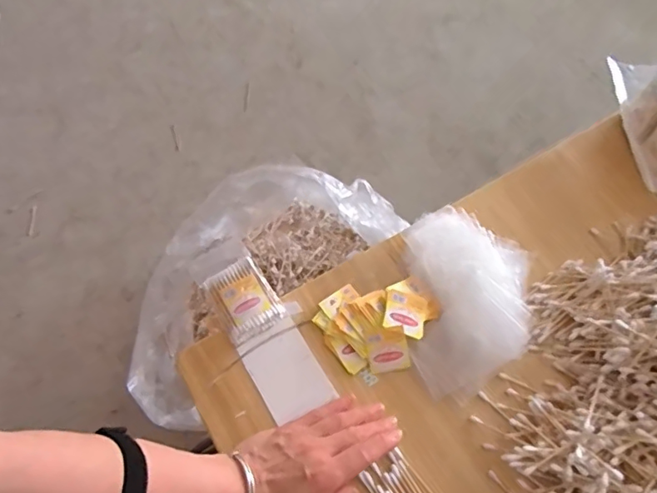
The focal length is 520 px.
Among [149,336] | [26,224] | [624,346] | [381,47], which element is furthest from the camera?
[381,47]

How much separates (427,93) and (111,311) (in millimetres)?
900

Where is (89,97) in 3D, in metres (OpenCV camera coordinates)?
(-0.600, -0.376, 1.268)

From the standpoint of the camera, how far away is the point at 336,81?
4.247 ft

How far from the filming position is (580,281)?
21.09 inches

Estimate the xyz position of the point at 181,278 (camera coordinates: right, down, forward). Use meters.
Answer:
(-0.262, 0.057, 0.908)

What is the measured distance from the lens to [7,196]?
1153 mm

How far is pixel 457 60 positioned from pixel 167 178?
2.598 ft

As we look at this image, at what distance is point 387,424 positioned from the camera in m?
0.460

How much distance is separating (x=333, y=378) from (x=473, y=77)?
3.501ft

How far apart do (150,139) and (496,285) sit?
3.202 ft

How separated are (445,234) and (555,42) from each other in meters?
1.259

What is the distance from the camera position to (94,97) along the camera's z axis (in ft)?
4.168

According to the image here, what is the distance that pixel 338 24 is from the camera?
140.5 cm

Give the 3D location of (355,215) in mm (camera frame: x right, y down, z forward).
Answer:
(43, -51, 859)

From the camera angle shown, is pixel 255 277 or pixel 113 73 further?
pixel 113 73

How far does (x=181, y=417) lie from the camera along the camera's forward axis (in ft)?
2.645

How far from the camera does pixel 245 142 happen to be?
123.0 centimetres

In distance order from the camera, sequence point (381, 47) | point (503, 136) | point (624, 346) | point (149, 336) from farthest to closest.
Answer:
point (381, 47)
point (503, 136)
point (149, 336)
point (624, 346)

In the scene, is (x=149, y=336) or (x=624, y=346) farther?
(x=149, y=336)

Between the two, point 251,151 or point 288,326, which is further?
point 251,151

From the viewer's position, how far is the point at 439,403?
0.483 m

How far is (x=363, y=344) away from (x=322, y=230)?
501 mm
